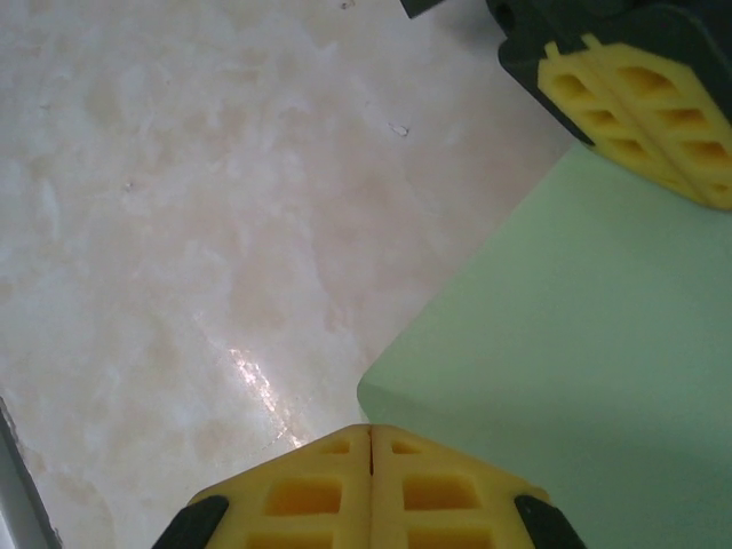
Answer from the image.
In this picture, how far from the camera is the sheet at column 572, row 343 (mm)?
117 millimeters
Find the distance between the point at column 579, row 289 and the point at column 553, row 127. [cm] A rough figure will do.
5 centimeters
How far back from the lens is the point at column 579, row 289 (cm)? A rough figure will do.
12 centimeters
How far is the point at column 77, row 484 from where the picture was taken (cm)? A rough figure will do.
15 centimeters
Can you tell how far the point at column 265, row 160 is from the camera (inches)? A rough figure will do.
6 inches
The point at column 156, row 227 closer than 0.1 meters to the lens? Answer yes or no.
no
